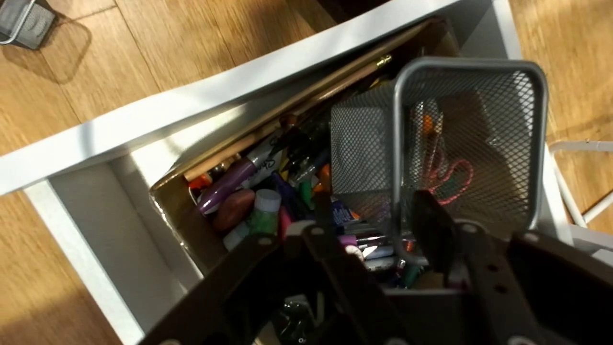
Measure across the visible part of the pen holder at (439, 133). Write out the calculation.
True size ≈ 12.6 cm
Edges: (331, 143), (543, 149)
Size in the image = √((543 − 331)² + (149 − 143)²) = 212 px
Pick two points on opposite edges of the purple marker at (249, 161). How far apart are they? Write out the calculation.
True size ≈ 8.3 cm
Edges: (198, 209), (282, 132)
Size in the image = √((282 − 198)² + (209 − 132)²) = 114 px
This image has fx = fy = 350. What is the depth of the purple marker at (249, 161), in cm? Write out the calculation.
Depth = focal length × true size ÷ size in the image = 350 × 8.3 ÷ 114 = 25.5 cm
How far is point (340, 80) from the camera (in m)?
0.249
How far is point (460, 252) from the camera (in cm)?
10.5
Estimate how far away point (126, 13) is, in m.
0.581
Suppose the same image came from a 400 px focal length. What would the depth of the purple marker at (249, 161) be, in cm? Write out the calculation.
Depth = focal length × true size ÷ size in the image = 400 × 8.3 ÷ 114 = 29.1 cm
